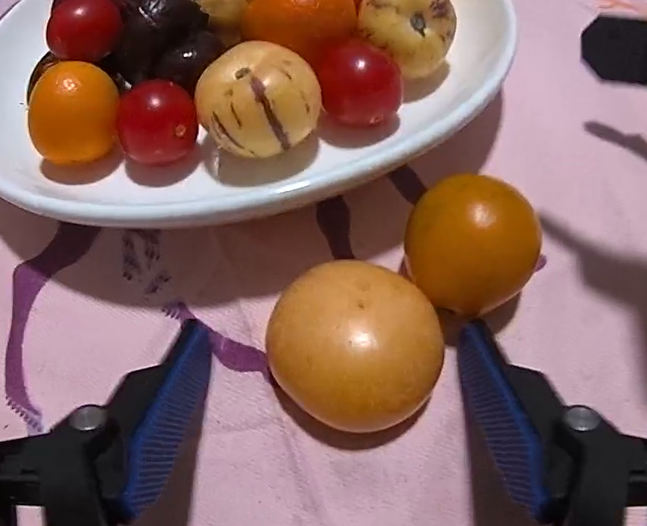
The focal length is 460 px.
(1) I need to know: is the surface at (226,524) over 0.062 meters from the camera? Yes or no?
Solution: yes
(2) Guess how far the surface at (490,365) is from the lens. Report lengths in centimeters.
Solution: about 9.6 centimeters
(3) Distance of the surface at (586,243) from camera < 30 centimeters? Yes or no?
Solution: yes
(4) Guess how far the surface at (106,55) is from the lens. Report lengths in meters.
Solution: about 0.147 meters
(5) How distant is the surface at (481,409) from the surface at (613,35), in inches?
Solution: about 3.9 inches
